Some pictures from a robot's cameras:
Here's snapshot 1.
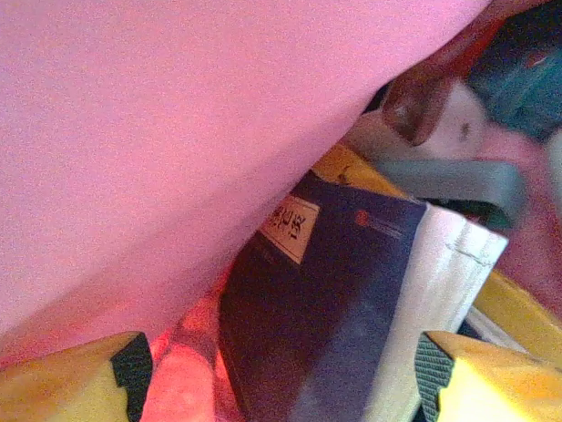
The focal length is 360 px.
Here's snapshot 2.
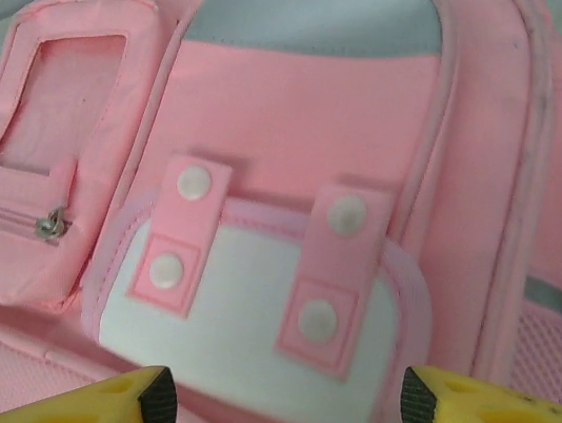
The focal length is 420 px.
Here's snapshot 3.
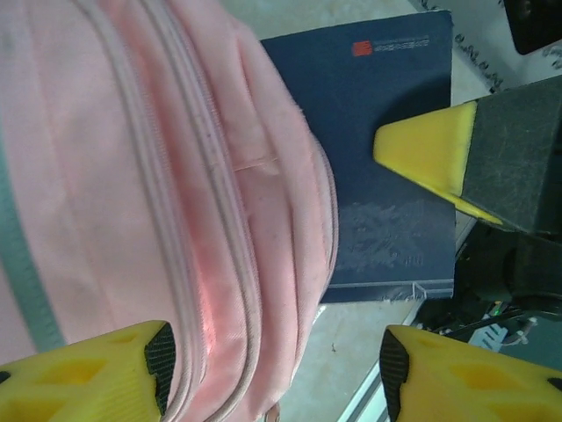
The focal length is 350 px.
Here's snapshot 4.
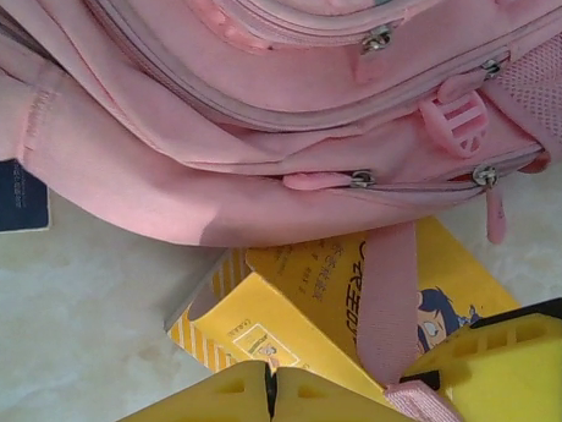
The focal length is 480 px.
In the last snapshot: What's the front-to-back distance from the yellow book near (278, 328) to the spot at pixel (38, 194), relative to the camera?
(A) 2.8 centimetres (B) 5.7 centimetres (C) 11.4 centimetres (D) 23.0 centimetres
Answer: A
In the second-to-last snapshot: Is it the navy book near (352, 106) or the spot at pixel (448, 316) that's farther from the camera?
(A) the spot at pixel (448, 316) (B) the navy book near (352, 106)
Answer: A
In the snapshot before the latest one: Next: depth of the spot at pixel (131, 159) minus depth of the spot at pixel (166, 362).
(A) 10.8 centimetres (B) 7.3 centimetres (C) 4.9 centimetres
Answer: C
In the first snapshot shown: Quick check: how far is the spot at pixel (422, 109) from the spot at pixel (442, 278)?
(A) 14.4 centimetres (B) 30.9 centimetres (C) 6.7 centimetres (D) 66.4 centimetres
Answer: A
